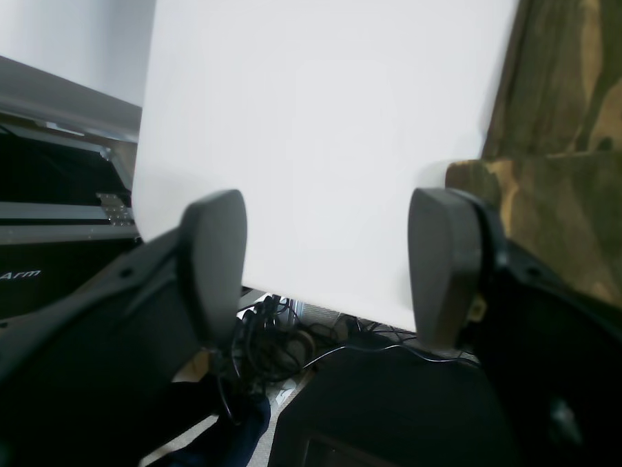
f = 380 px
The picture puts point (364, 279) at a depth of 23 cm.
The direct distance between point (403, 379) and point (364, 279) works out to 59 cm.
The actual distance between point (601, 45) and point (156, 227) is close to 29 cm.
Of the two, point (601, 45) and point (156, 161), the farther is point (156, 161).
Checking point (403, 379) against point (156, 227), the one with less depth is point (156, 227).
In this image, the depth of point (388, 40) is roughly 21 cm.
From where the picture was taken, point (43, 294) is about 110 cm away.
